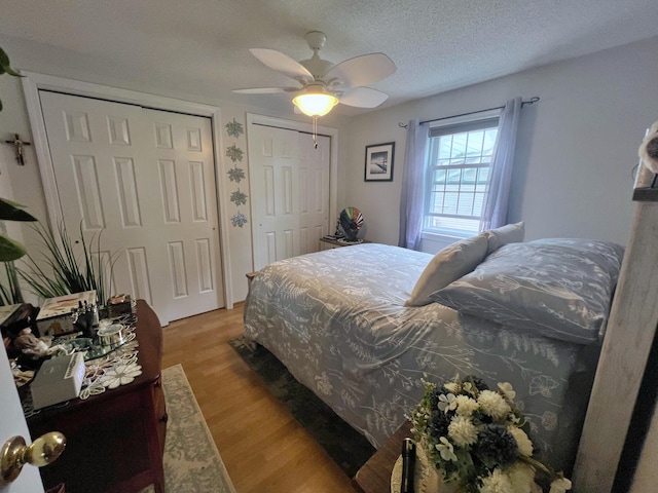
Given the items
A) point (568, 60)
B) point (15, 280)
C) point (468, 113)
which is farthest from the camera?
point (468, 113)

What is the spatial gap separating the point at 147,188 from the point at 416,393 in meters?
2.77

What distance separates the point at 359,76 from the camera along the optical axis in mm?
1584

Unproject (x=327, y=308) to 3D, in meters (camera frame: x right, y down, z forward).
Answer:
(-0.01, 0.36, 1.53)

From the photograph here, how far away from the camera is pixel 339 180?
3939mm

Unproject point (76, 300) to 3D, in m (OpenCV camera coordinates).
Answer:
(-1.19, 0.26, 1.24)

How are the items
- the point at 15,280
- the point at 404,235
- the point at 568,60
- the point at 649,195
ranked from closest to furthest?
the point at 649,195 → the point at 15,280 → the point at 568,60 → the point at 404,235

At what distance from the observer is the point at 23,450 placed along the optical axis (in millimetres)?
441

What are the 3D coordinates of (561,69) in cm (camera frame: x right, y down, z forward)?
(184, -141, 207)

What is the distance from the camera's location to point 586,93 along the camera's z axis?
1991mm

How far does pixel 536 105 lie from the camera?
7.30 ft

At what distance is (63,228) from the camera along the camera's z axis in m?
2.14

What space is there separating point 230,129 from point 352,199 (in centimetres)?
189

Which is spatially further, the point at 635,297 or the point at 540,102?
the point at 540,102

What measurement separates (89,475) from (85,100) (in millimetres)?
2596

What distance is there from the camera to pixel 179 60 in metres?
2.10

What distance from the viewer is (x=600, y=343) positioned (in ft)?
2.72

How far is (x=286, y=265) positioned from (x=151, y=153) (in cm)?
173

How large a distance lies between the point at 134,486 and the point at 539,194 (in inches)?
126

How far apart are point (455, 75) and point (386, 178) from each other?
133cm

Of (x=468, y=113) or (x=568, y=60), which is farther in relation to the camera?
(x=468, y=113)

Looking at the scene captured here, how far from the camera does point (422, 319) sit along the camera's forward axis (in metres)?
1.17

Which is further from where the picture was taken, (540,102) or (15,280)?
(540,102)
